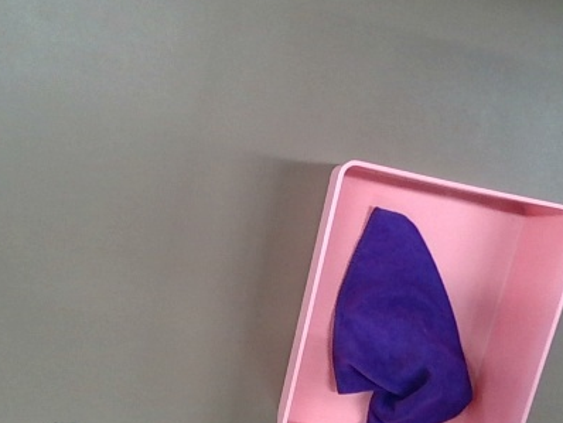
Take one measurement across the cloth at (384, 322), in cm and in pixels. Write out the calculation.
Physical span ~ 13.3 cm
Opposite edges: (333, 336), (451, 306)
Span in the image = sqrt((451 - 333)**2 + (336 - 306)**2) = 122 px
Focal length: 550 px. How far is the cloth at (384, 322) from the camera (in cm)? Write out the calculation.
Distance = focal length * physical span / span in the image = 550 * 13.3 / 122 = 60.0 cm
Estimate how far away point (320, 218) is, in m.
0.59
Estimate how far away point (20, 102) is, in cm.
54.9
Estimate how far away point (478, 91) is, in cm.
57.1
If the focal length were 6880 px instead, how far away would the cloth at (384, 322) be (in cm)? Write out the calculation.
Distance = focal length * physical span / span in the image = 6880 * 13.3 / 122 = 750.0 cm
